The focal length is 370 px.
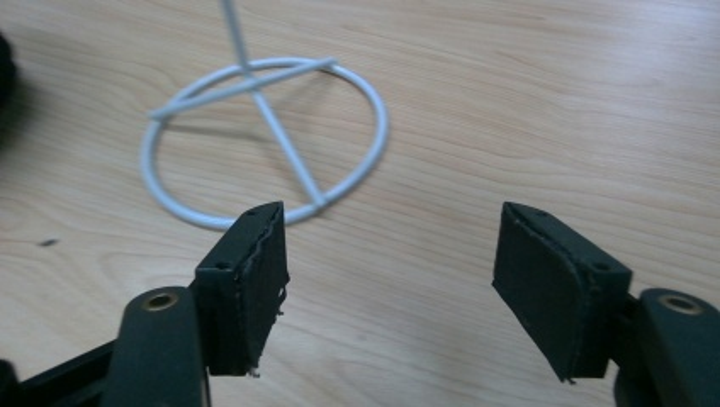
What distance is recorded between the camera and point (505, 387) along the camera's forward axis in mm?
126

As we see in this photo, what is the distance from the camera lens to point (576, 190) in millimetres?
175

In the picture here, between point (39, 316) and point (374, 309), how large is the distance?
0.136m

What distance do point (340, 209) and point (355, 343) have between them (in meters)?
0.062

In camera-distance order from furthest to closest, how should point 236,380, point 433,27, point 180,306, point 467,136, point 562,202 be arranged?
point 433,27 > point 467,136 > point 562,202 > point 236,380 > point 180,306

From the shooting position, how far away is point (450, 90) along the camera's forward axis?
225 millimetres

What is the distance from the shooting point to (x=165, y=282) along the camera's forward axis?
155mm

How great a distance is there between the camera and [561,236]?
0.079 meters

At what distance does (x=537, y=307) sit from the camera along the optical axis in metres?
0.082

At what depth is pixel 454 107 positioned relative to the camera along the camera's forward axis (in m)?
0.216

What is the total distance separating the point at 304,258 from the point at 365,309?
0.035 meters

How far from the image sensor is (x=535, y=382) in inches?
4.97

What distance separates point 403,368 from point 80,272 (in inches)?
5.65

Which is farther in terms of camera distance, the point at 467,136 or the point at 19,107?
the point at 19,107

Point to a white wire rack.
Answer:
(281, 136)

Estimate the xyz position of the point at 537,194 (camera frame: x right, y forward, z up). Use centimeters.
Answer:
(8.5, 17.5, 0.4)

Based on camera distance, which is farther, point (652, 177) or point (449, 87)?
point (449, 87)

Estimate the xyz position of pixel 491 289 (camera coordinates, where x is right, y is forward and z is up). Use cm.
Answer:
(5.3, 14.8, -3.5)
